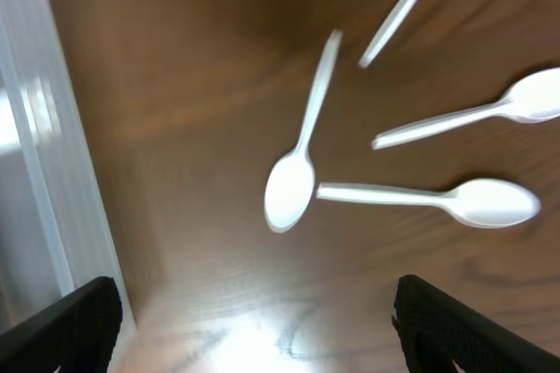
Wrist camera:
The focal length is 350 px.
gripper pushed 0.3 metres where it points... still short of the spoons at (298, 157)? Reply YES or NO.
NO
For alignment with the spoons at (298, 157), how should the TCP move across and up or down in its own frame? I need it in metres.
0.038 metres right / 0.038 metres down
